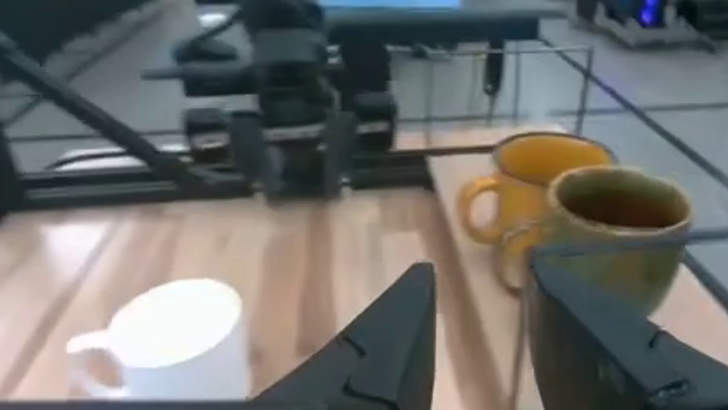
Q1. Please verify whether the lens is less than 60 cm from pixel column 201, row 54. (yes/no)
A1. no

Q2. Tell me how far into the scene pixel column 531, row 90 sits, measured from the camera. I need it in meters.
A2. That's 3.481 m.

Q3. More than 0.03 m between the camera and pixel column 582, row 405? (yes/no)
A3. yes

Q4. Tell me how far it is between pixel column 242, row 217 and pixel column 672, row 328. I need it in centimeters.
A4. Estimated: 49.2 cm.

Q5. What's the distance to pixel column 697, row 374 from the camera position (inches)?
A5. About 2.3 in from the camera.

